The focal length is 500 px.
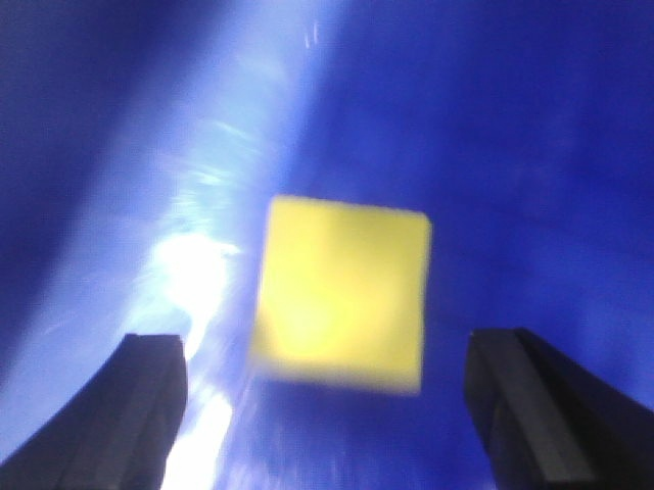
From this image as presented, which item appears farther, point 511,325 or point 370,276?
point 511,325

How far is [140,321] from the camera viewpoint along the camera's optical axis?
241mm

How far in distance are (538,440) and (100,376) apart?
0.075 meters

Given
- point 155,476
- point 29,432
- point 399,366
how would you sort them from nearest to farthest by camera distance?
point 155,476 < point 399,366 < point 29,432

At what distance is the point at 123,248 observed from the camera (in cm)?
24.8

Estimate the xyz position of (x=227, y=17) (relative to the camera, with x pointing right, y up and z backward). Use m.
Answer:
(-0.055, 0.117, -0.282)

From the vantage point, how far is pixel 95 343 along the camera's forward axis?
0.760 ft

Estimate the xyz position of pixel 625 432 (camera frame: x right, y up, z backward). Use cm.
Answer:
(4.1, -2.8, -6.9)

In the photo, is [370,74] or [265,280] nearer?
[265,280]

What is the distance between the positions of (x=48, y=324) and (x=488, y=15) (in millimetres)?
268

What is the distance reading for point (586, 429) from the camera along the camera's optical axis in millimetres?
75

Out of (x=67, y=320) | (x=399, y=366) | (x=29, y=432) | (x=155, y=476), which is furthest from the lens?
(x=67, y=320)

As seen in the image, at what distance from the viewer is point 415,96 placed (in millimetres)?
254

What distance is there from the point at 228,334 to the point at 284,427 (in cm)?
4.6

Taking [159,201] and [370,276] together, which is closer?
[370,276]

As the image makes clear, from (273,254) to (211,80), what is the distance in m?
0.142

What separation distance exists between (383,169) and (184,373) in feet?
0.504

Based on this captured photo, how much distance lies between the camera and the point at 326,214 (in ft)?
0.586

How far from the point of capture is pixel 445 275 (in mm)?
226

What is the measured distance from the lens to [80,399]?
8.6 cm

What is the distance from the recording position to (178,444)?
0.198 meters

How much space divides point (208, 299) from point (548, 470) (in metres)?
0.181

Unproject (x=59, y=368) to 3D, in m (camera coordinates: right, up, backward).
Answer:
(-0.118, -0.062, -0.225)
